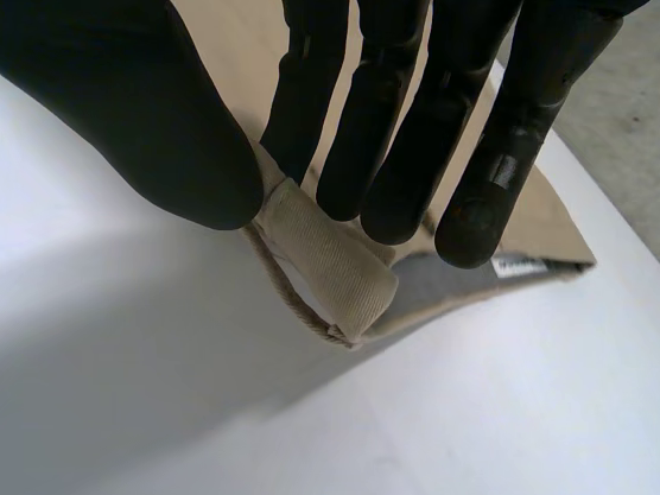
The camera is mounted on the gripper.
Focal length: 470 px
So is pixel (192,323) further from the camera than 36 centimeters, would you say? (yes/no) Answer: No
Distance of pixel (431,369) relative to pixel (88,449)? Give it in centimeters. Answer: 15.6
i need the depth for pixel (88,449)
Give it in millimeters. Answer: 137
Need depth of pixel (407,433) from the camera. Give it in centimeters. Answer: 20.4
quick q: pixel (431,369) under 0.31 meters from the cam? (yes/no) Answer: Yes
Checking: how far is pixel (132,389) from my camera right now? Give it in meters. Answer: 0.151
